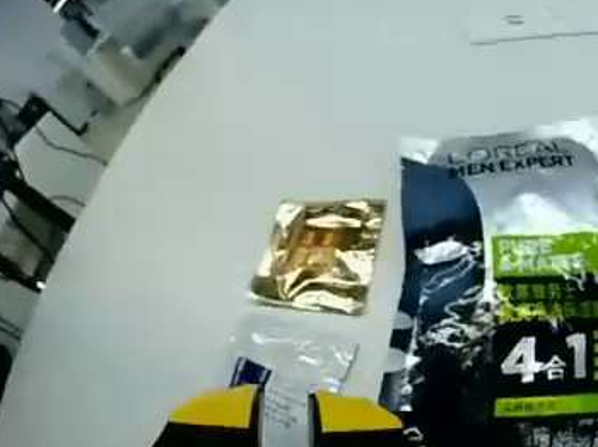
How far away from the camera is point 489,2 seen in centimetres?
23.3

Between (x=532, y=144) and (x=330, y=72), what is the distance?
0.179 metres

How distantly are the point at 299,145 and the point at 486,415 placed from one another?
19.8cm

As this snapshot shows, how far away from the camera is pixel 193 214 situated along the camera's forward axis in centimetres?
26.3

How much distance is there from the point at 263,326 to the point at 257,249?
0.049 metres

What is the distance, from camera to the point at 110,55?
8.275 feet

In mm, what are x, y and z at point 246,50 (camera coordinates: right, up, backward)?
(-62, 214, -406)

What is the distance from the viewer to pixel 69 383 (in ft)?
0.751

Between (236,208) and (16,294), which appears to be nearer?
(236,208)

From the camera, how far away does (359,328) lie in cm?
15.3

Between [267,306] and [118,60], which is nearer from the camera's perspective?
[267,306]

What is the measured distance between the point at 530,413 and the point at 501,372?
2.0cm

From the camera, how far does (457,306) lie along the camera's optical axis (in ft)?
0.429

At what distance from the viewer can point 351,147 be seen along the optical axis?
0.714 ft

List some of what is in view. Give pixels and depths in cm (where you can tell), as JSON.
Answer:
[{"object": "gold sachet", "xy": [320, 253], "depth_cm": 18.5}, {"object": "white table", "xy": [422, 53], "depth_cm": 23.6}, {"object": "small clear sachet", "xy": [294, 357]}]

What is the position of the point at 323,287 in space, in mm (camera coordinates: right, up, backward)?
(12, -31, -173)

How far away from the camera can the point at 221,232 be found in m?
0.235

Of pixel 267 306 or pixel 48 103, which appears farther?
pixel 48 103
